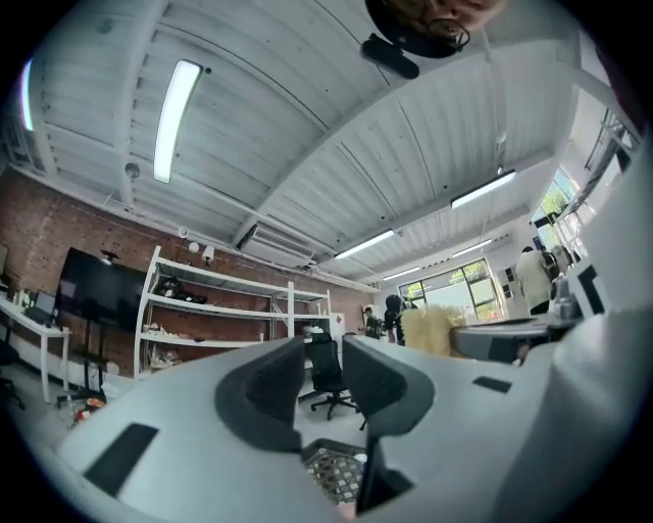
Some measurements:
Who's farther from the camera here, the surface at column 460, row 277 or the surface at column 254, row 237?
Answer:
surface at column 460, row 277
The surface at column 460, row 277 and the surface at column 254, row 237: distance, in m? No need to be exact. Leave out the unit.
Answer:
6.4
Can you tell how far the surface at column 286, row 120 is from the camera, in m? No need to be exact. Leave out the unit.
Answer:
1.1
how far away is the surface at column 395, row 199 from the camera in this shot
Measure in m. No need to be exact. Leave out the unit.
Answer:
2.2
